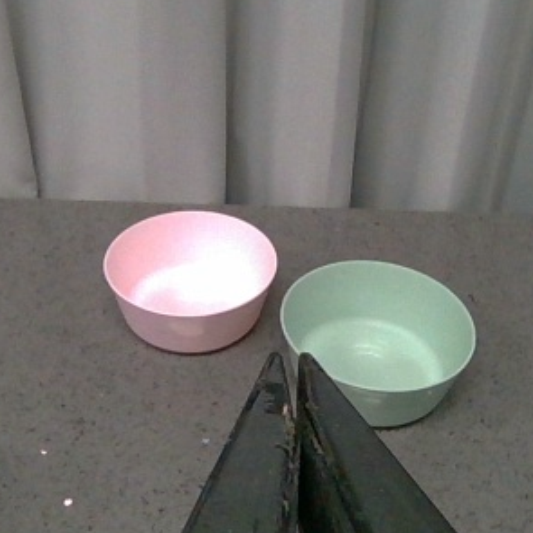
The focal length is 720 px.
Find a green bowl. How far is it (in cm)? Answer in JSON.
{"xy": [389, 333], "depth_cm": 49.8}
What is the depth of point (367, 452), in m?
0.08
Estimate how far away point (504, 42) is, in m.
0.58
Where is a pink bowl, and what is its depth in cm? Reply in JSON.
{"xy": [188, 273], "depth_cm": 55.7}
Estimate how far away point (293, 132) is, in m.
0.63
